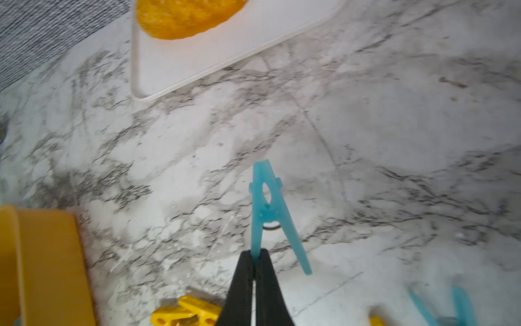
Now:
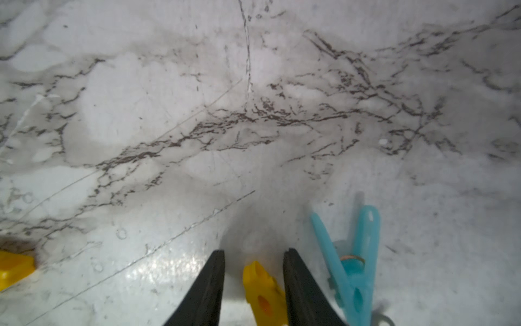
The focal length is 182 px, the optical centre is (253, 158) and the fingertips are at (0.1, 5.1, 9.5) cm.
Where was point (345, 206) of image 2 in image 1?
[440, 286]
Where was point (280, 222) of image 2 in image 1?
[387, 297]
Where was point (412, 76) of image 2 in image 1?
[469, 186]
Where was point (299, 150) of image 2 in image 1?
[389, 243]
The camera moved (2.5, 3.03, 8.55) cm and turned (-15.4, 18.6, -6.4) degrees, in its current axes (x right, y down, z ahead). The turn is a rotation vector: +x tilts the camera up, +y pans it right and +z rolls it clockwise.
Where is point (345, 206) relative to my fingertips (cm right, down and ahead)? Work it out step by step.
Same point in image 1: (440, 286)
Lens distortion: small, but non-square pixels can throw off triangulation
Depth ≈ 9.5 cm
Right of the camera ≈ 4.8 cm
Down from the camera ≈ 2.3 cm
Offset = (right, down, depth) − fingertips = (4.8, 2.3, 9.5) − (0.1, 5.1, 9.5) = (4.7, -2.8, 0.0) cm
Is that point where the fingertips would close? no
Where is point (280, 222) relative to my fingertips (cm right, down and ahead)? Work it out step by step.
Same point in image 1: (387, 297)
Lens distortion: small, but non-square pixels can throw off triangulation
Depth ≈ 9.6 cm
Right of the camera ≈ 1.4 cm
Down from the camera ≈ 3.1 cm
Offset = (right, down, depth) − fingertips = (1.4, 3.1, 9.6) − (0.1, 5.1, 9.5) = (1.3, -2.0, 0.1) cm
Is that point where the fingertips would close? maybe
